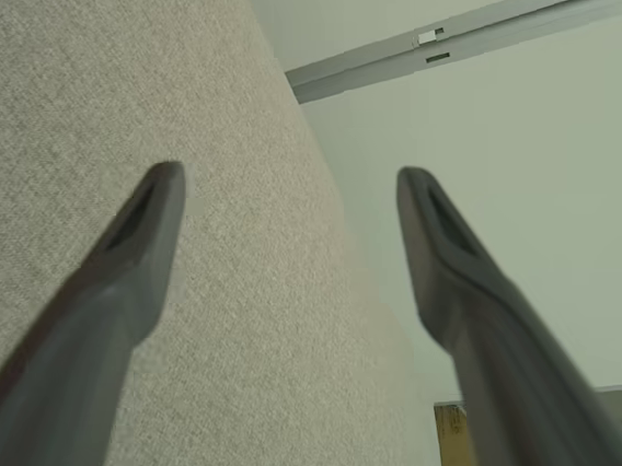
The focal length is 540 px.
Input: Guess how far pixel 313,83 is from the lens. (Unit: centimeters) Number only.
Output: 82.8
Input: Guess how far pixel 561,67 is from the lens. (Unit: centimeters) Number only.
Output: 76.7
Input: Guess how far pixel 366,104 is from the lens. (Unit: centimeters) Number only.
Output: 85.1
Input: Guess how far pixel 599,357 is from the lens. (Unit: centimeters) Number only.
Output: 125.9
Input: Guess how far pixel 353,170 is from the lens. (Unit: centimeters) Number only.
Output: 96.2
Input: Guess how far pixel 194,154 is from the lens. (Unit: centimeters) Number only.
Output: 25.9
